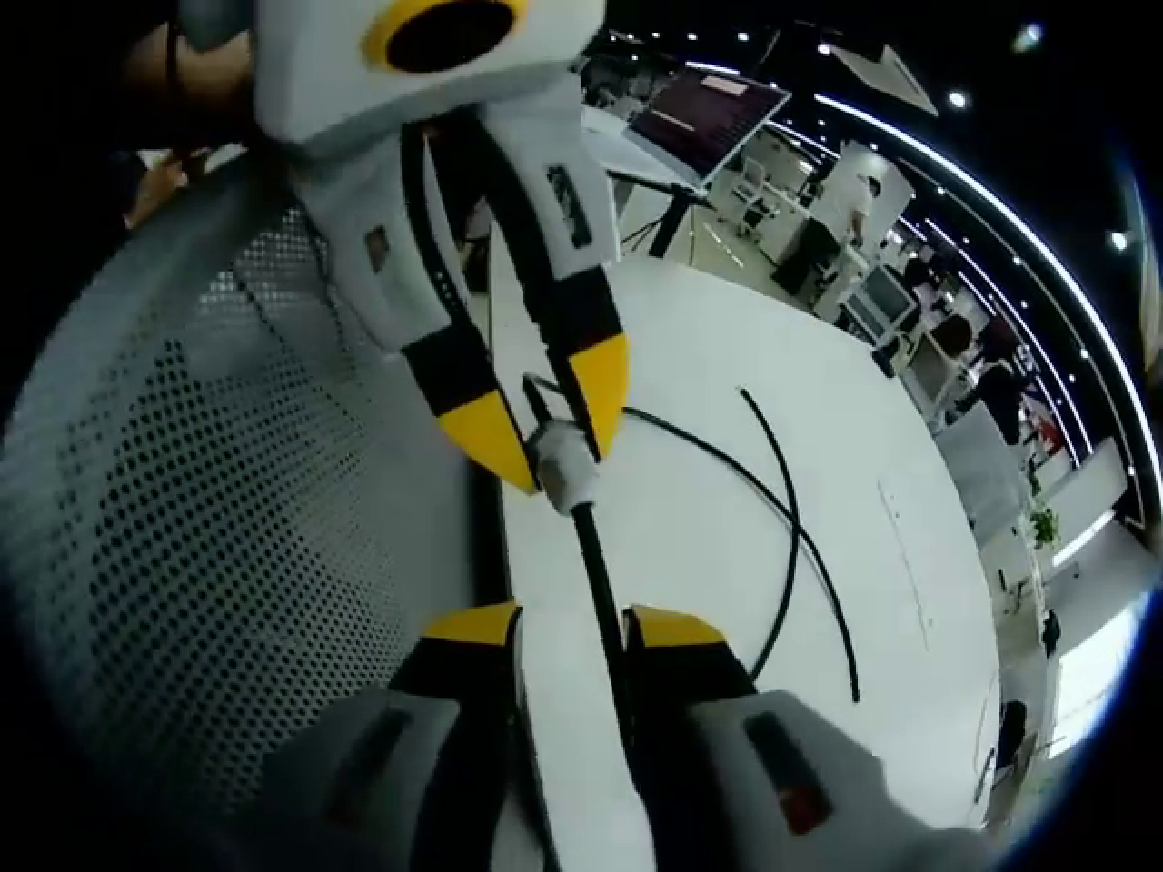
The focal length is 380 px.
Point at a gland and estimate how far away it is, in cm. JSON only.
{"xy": [560, 465], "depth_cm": 12.3}
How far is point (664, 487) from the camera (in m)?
0.33
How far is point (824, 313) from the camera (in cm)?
318.6
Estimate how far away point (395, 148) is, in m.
0.07
